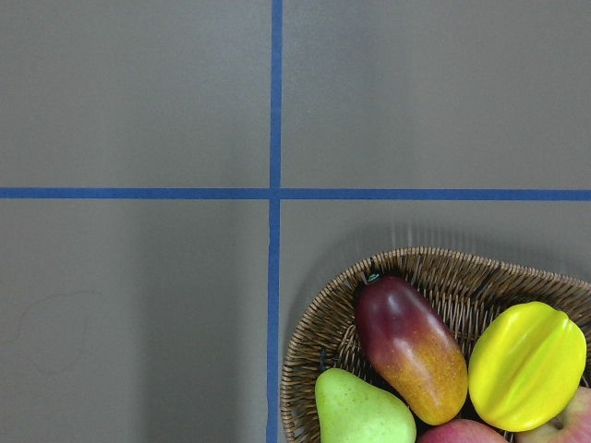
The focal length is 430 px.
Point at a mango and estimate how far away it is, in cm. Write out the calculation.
Position in the image: (412, 351)
Opposite edges: (363, 288), (459, 411)
Apparent size = sqrt((459 - 363)^2 + (411 - 288)^2) = 156 px
True size: about 11.6 cm
Distance = focal length * true size / apparent size = 430 * 11.6 / 156 = 32.0 cm
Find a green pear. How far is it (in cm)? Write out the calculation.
Position in the image: (356, 411)
Opposite edges: (316, 405), (405, 405)
Apparent size = 405 - 316 = 89 px
True size: about 6.9 cm
Distance = focal length * true size / apparent size = 430 * 6.9 / 89 = 33.3 cm
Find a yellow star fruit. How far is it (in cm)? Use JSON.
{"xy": [526, 365], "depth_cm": 31.6}
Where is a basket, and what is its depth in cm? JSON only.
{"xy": [434, 262], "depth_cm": 35.1}
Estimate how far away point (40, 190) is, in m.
0.393
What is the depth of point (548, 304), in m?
0.362
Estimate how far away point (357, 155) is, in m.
0.394
